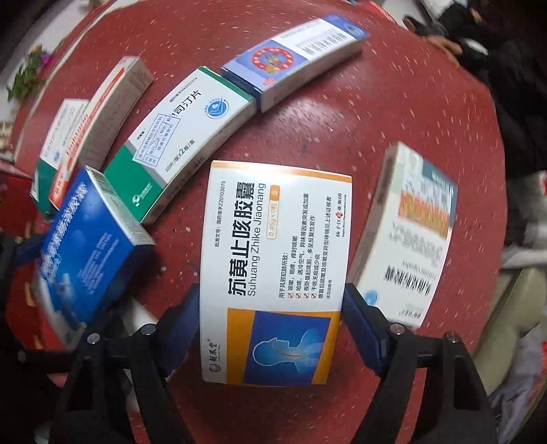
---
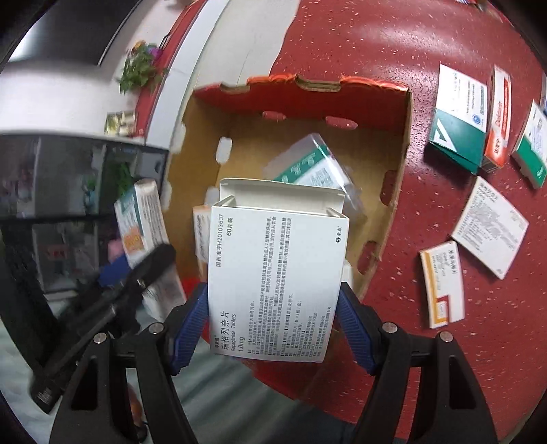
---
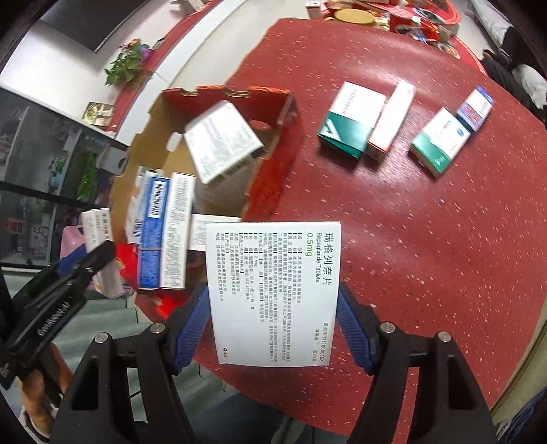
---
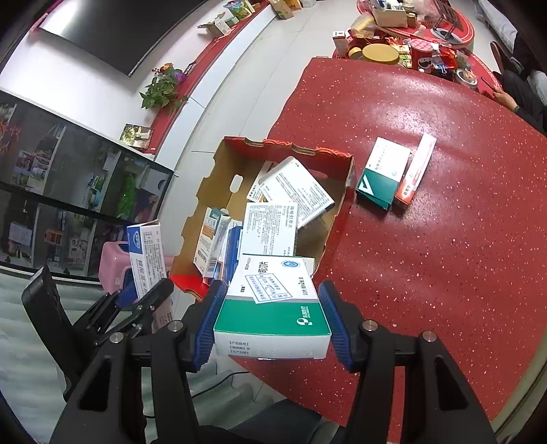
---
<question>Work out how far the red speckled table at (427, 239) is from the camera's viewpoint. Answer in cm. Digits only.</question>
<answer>27.2</answer>
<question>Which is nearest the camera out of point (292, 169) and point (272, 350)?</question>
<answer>point (272, 350)</answer>
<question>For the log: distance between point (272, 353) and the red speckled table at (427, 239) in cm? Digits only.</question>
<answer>31.5</answer>
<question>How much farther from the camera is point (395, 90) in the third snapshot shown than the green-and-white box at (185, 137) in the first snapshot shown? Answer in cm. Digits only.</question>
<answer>9.6</answer>
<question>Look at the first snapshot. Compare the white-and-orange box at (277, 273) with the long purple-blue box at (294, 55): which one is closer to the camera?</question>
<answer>white-and-orange box</answer>
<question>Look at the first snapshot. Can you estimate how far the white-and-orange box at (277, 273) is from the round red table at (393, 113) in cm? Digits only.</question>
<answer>17.6</answer>
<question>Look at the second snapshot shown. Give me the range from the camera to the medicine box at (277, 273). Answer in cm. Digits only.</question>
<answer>9.9</answer>
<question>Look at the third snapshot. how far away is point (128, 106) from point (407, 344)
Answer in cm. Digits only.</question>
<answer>171.9</answer>
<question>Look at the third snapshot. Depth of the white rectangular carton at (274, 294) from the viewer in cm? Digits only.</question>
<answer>10.6</answer>
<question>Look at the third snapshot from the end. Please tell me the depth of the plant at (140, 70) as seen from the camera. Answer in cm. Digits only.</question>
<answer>92.3</answer>
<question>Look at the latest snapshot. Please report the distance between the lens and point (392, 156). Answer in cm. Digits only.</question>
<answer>28.1</answer>
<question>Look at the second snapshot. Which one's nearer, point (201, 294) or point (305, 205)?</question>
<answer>point (201, 294)</answer>
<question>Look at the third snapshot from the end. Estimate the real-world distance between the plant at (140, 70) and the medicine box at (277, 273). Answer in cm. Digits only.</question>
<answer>166.3</answer>
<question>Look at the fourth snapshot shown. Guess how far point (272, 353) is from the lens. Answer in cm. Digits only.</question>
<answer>8.6</answer>
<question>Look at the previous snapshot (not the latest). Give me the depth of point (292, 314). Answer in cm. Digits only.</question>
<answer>10.6</answer>
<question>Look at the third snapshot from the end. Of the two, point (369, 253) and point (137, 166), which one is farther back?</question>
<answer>point (137, 166)</answer>
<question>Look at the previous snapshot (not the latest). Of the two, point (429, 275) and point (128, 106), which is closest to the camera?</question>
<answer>point (429, 275)</answer>
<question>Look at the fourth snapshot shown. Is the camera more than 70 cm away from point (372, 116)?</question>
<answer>No.</answer>
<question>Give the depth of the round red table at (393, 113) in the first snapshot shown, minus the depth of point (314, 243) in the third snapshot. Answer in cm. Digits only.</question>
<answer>4.6</answer>
